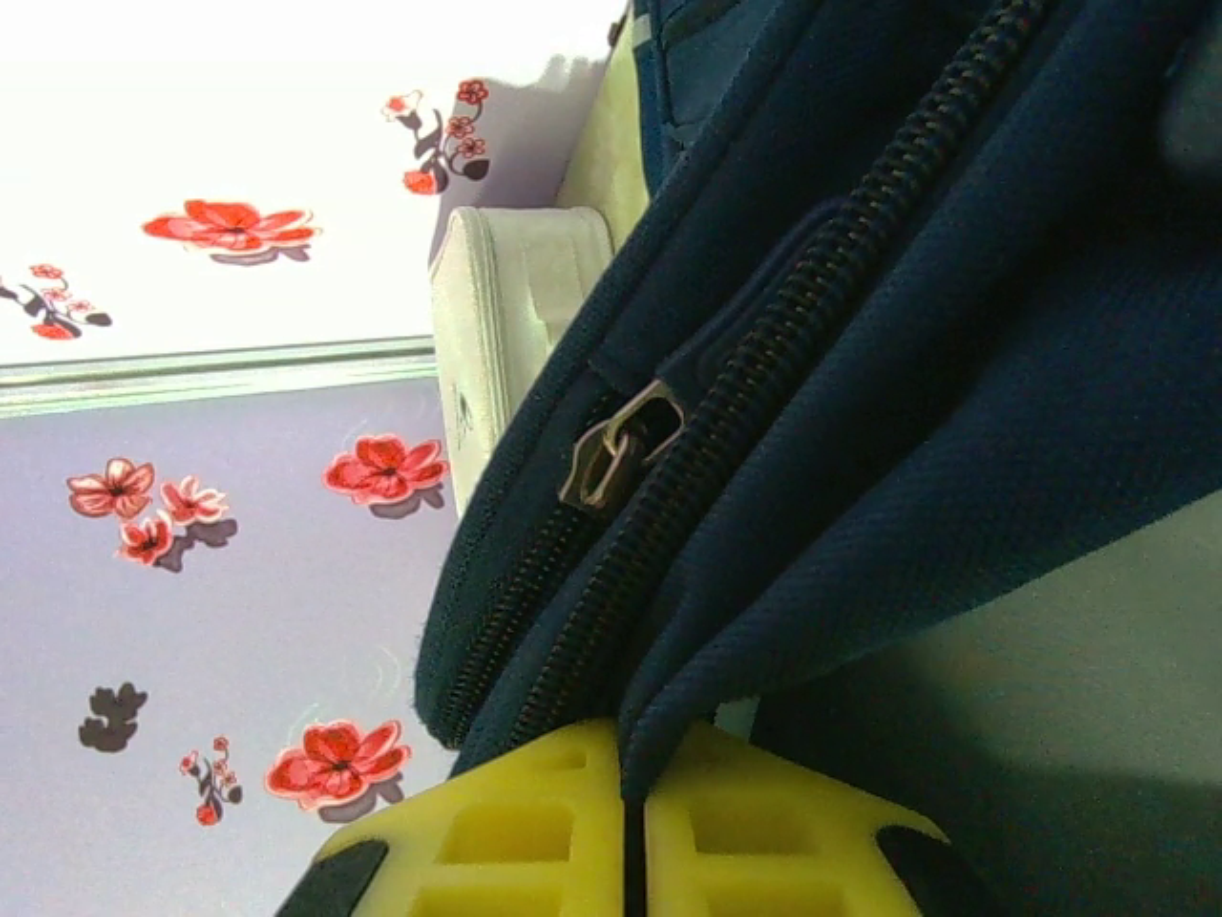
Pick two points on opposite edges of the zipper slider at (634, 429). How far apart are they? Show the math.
Real span ≈ 1.9 cm
Edge pixels: (575, 505), (667, 388)
Apparent span = √((667 − 575)² + (505 − 388)²) = 149 px
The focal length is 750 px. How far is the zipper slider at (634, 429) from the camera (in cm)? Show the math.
Depth = focal length × real span / apparent span = 750 × 1.9 / 149 = 9.6 cm
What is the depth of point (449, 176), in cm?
53.4
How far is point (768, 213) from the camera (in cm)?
8.8
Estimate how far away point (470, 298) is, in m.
0.458
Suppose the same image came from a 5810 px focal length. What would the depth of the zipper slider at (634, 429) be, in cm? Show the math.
Depth = focal length × real span / apparent span = 5810 × 1.9 / 149 = 74.1 cm
